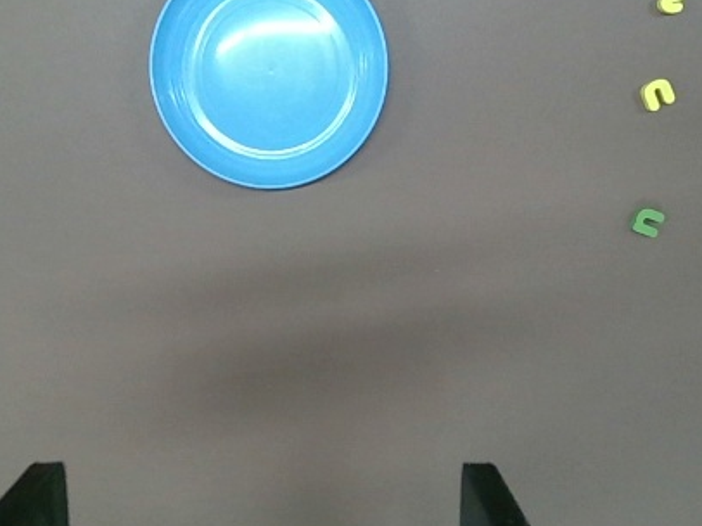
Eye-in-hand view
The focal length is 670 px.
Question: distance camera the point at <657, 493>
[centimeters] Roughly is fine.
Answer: 69 cm

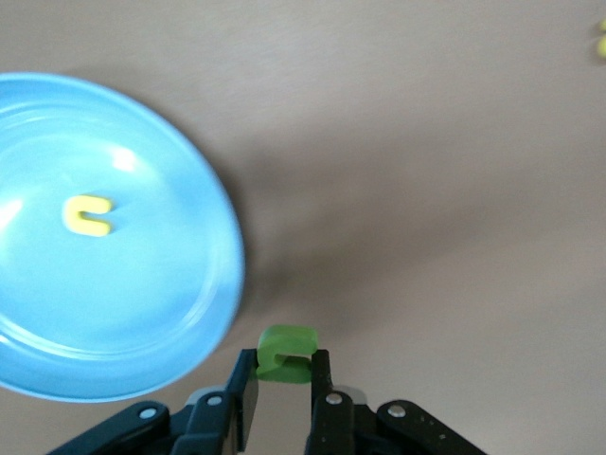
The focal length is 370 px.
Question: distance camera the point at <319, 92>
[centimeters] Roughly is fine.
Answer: 21 cm

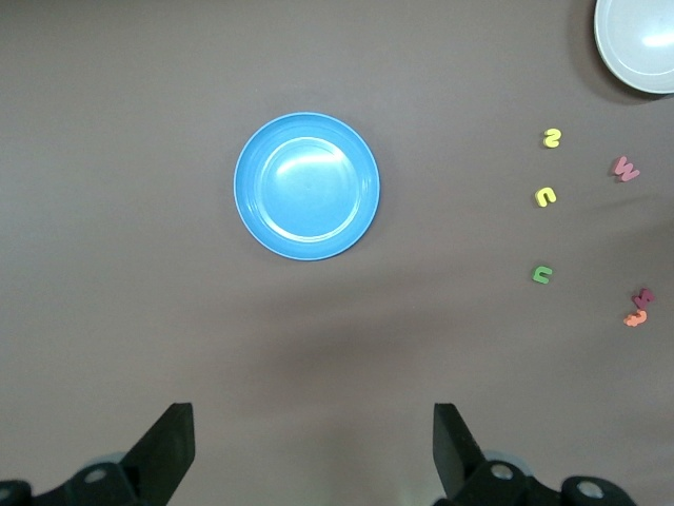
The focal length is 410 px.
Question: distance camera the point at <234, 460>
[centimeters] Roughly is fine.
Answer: 64 cm

